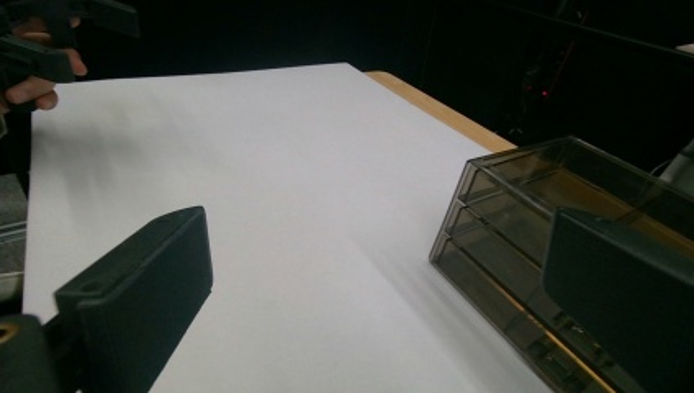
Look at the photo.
Looking through the camera, the surface at (x=648, y=159) is about one thousand five hundred twenty-four millimetres away.
Depth comparison of the surface at (x=581, y=275) and the surface at (x=43, y=121): the farther is the surface at (x=43, y=121).
The surface at (x=681, y=220) sits two hundred fifty-one millimetres from the camera.
From where the picture was taken, the surface at (x=640, y=20) is about one thousand four hundred one millimetres away.
